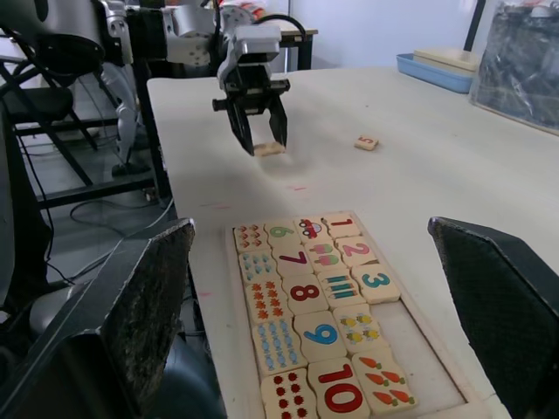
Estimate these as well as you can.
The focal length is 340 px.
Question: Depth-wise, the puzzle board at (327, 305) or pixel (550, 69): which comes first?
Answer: That would be the puzzle board at (327, 305).

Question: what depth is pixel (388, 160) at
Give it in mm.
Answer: Close to 439 mm.

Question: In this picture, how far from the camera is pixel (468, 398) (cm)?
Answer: About 19.0 cm.

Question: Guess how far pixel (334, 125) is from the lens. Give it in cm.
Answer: Close to 53.3 cm.

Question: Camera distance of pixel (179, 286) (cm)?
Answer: Roughly 8.8 cm.

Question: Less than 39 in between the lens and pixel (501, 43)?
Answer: yep

